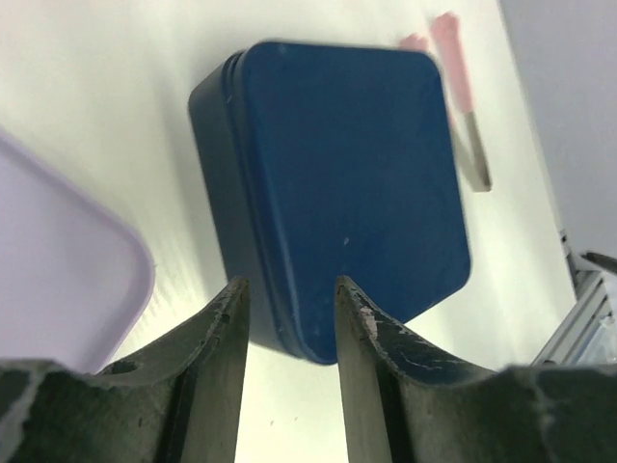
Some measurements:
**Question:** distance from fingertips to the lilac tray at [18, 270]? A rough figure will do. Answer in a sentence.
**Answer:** The distance from the fingertips to the lilac tray at [18, 270] is 15 centimetres.

